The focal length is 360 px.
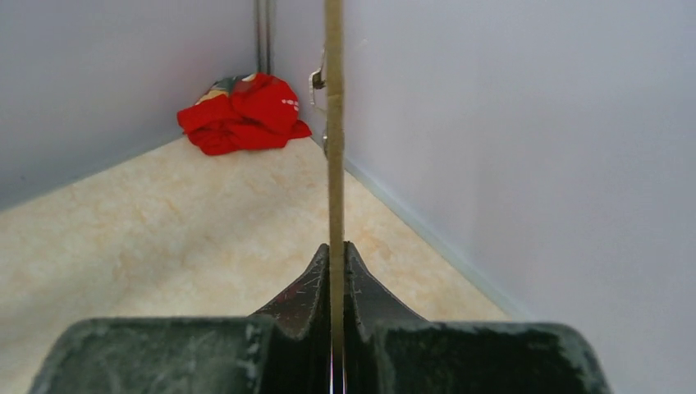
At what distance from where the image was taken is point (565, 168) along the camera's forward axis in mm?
465

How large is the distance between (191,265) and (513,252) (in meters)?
0.533

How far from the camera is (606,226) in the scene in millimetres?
461

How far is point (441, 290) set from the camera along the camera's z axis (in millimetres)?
631

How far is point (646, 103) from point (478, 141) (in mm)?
205

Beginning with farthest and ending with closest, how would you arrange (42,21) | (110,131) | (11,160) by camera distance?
1. (110,131)
2. (11,160)
3. (42,21)

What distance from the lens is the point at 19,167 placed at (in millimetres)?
600

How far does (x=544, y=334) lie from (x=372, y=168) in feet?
2.374

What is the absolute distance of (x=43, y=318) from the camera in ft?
1.635

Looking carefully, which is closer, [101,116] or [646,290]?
[646,290]

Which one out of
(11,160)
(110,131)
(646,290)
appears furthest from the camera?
(110,131)

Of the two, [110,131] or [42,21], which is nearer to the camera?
[42,21]

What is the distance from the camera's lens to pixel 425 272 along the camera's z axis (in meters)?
0.648

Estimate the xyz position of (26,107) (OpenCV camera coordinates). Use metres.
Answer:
(-0.509, -0.146, 0.555)

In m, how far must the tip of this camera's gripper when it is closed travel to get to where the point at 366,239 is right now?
0.524

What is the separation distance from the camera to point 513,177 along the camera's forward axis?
0.525 meters

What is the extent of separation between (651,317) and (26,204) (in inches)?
38.32

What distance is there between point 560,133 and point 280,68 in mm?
607

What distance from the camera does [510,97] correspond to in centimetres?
47.2

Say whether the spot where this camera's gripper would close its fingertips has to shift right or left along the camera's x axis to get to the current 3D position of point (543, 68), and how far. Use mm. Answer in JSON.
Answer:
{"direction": "right", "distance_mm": 242}

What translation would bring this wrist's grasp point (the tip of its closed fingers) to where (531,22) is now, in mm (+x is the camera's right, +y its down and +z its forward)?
(220, -229, 265)

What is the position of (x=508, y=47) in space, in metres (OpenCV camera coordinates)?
(0.202, -0.192, 0.445)

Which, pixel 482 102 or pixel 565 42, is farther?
pixel 482 102

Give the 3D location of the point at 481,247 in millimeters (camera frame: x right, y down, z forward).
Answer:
(238, 86, 634)

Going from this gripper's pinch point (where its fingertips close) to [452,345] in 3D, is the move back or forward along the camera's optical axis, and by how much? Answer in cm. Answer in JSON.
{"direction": "back", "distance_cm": 11.7}

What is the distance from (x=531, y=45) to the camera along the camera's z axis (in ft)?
1.399

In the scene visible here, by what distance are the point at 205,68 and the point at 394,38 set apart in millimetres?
413
